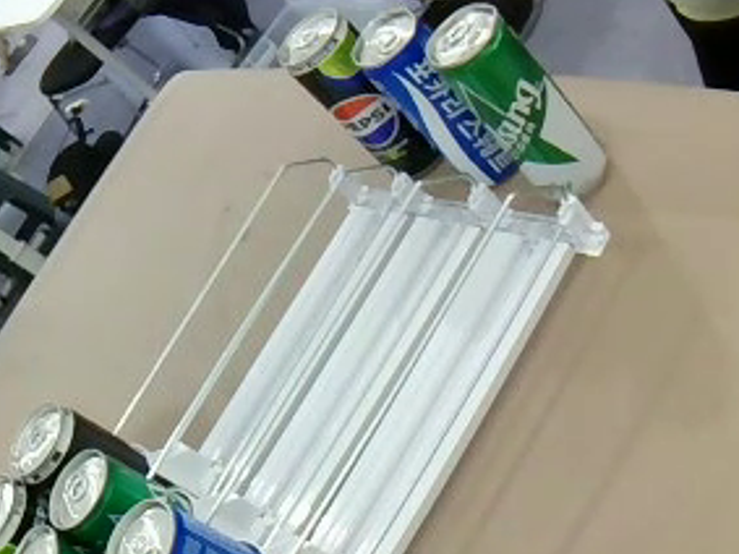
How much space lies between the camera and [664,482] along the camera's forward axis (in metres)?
0.461

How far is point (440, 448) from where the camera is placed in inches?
21.68

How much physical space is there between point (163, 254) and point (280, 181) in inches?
6.05

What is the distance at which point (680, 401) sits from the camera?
482 millimetres

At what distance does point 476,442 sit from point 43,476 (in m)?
0.265

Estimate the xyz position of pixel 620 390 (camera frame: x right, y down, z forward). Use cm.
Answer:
(13.9, 5.9, 50.9)

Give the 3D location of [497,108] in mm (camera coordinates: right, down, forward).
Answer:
(78, -101, 560)

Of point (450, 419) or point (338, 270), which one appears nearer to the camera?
point (450, 419)

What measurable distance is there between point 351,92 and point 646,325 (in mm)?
264

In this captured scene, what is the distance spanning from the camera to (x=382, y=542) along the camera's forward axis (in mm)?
536

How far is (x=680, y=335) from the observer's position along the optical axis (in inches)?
19.90

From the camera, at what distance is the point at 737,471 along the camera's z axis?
17.31 inches

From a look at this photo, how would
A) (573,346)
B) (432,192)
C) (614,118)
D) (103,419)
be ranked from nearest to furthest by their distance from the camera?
(573,346)
(614,118)
(432,192)
(103,419)

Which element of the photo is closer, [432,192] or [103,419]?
[432,192]

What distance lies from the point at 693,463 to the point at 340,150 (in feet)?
1.483

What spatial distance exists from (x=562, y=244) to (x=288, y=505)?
0.242m

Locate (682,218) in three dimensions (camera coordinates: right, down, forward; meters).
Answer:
(0.188, -0.039, 0.548)

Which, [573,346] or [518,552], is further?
[573,346]

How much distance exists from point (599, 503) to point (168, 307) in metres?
0.489

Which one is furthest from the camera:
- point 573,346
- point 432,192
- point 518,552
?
point 432,192

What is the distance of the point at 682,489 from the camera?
1.485ft

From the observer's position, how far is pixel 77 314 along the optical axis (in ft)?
3.166

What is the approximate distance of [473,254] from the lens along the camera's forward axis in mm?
632
